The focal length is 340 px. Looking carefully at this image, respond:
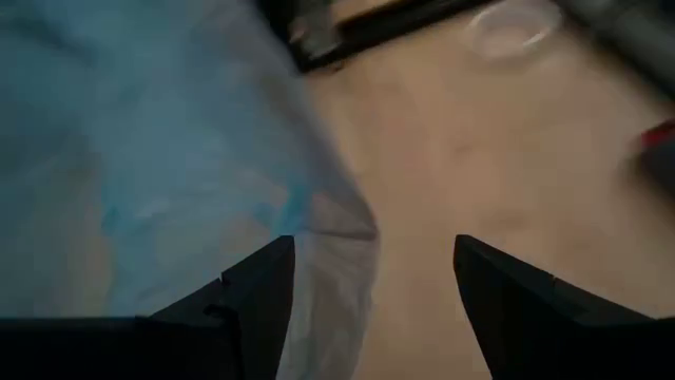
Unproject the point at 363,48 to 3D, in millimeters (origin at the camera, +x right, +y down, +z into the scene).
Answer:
(35, -222, 528)

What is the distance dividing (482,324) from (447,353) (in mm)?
218

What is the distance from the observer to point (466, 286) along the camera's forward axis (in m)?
0.095

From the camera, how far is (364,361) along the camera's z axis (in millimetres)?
291

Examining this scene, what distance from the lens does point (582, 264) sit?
0.282m

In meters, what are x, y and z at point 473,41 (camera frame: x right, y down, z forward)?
(0.184, -0.208, 0.472)

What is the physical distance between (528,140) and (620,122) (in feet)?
0.281

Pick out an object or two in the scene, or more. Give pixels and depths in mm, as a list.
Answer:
- tape roll [515, 25]: 458 mm

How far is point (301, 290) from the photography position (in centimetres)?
33.7

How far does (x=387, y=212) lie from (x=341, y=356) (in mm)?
147

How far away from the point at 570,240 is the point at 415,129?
0.664 ft

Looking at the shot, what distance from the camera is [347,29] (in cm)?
54.4

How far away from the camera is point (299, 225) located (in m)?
0.374

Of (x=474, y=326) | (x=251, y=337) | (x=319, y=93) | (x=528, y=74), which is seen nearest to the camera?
(x=251, y=337)

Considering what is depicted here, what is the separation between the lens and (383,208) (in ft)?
1.214

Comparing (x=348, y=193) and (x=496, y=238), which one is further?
(x=348, y=193)

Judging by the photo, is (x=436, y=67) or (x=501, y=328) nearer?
(x=501, y=328)

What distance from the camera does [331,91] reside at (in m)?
0.506
